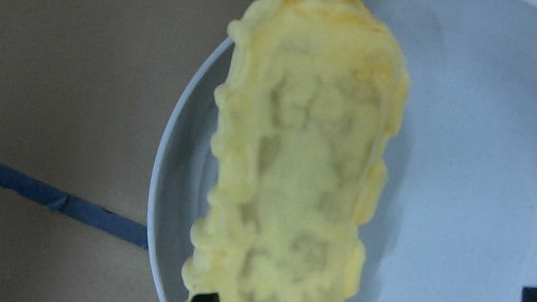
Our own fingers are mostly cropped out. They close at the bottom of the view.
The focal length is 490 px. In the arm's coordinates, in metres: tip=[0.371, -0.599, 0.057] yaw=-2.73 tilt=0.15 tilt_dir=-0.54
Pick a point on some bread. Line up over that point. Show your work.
Bread: at (302, 187)
Going straight down, the gripper lands at: (369, 255)
Gap right in the image ≈ -0.021 m
Gap up in the image ≈ 0.037 m
Image right, in the arm's axes = (cos(yaw), sin(yaw)) = (cos(-2.73), sin(-2.73)) = (-0.916, -0.400)
Image up, in the arm's axes = (-sin(yaw), cos(yaw)) = (0.400, -0.916)
Move = gap right × image right + gap up × image up = -0.021 × (-0.916, -0.400) + 0.037 × (0.400, -0.916) = (0.034, -0.025) m
Target = tip + move = (0.371, -0.599) + (0.034, -0.025) = (0.405, -0.624) m
Length of the move = √(0.034² + (-0.025)²) = 0.042 m
Lined up before moving (within 0.02 m)? 0.042 ≥ 0.02, so no
